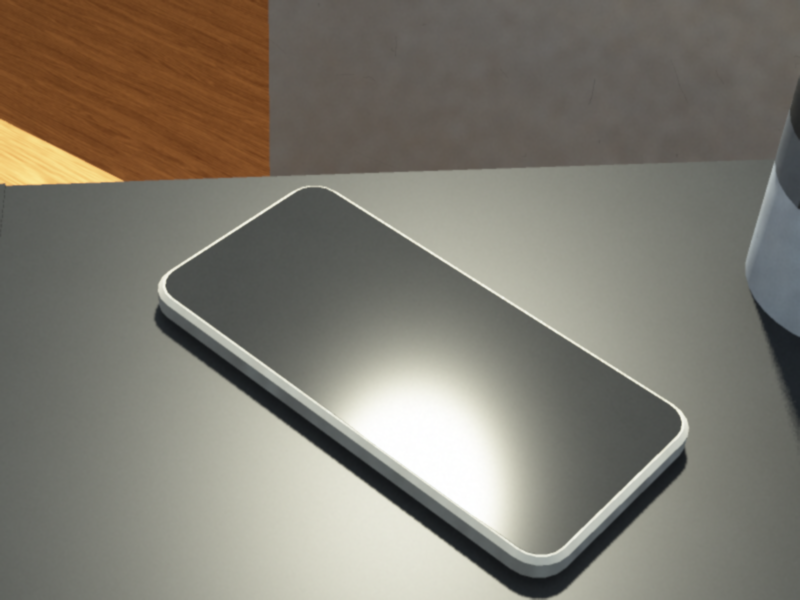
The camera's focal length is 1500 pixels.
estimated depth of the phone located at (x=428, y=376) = 40.4cm
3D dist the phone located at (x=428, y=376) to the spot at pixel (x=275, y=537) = 6.2cm
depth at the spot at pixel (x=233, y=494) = 38.2cm
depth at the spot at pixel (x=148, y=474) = 38.5cm
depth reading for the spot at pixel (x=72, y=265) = 43.9cm
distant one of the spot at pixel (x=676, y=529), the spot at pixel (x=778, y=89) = the spot at pixel (x=778, y=89)
